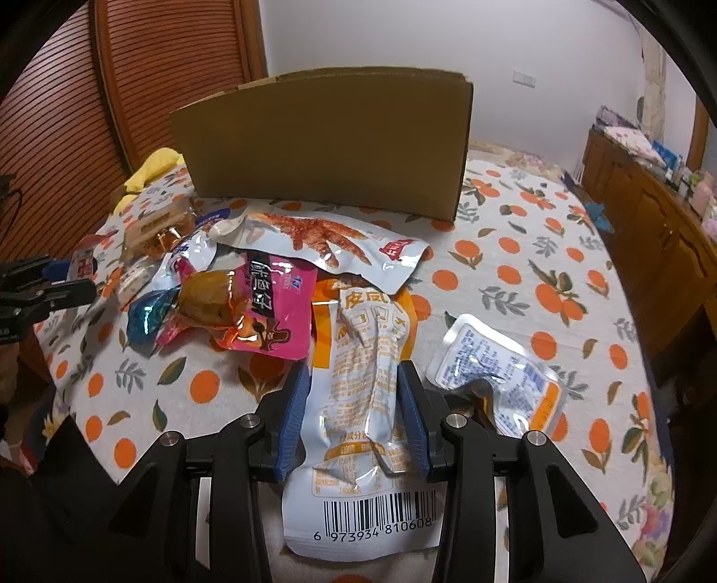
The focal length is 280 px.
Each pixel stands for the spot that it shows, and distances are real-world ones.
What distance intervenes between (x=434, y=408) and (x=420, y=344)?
0.218 ft

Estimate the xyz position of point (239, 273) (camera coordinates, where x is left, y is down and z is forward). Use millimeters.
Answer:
(65, -14, 151)

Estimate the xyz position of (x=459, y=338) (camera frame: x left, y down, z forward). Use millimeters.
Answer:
(-59, 23, 140)

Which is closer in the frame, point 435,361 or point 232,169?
point 435,361

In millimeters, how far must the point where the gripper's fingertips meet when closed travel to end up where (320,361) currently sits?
17

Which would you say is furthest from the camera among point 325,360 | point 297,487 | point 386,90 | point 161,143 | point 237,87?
point 161,143

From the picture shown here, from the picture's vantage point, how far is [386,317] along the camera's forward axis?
0.433 ft

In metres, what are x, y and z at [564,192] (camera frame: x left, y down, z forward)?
(-0.290, -0.143, 0.272)

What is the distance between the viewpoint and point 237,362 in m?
0.149

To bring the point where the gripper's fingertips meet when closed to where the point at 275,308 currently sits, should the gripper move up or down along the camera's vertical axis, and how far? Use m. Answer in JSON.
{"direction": "up", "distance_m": 0.030}

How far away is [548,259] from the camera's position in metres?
0.189

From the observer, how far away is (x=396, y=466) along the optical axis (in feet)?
0.272

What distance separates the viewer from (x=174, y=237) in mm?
212

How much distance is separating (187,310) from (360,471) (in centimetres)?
13.2

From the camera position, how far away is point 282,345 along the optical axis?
0.135 meters

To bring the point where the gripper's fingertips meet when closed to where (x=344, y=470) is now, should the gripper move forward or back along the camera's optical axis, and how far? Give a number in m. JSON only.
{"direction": "back", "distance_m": 0.047}

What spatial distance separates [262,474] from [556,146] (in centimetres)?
239.5

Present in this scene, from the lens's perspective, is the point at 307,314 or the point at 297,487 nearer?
the point at 297,487

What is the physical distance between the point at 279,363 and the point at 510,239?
0.207 meters

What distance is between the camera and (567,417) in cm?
10.8

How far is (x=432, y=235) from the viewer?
0.214 metres

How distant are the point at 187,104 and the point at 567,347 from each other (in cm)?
121.2

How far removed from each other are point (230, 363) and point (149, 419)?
0.068 meters

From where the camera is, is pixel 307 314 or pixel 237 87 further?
pixel 237 87

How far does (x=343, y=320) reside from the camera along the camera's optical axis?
0.462ft

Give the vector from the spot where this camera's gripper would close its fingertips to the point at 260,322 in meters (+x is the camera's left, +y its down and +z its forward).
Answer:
(0.049, -0.023, 0.011)

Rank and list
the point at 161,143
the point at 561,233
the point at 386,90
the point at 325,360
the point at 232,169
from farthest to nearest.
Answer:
the point at 161,143, the point at 232,169, the point at 561,233, the point at 386,90, the point at 325,360
